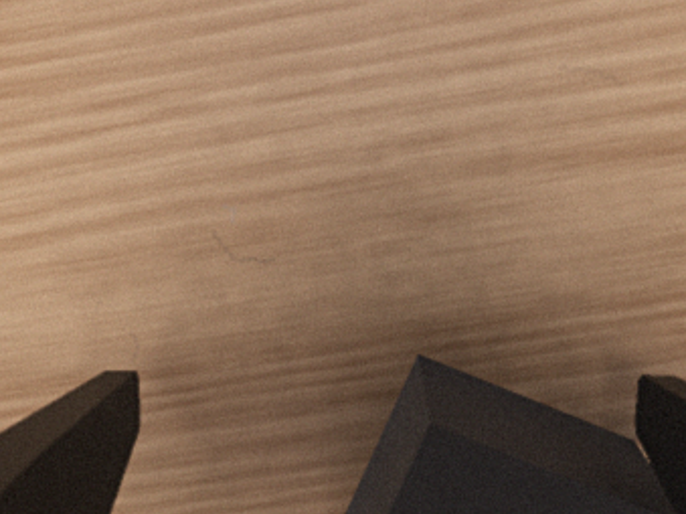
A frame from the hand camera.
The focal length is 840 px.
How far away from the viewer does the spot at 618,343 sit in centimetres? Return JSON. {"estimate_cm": 12.6}
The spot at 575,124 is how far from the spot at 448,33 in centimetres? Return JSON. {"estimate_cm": 2.2}
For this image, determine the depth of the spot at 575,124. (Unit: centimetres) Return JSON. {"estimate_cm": 11.8}
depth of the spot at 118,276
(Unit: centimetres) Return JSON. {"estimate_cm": 12.5}
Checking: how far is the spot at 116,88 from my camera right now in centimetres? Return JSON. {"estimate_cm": 11.8}
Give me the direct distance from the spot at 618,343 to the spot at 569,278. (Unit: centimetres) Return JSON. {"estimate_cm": 1.2}
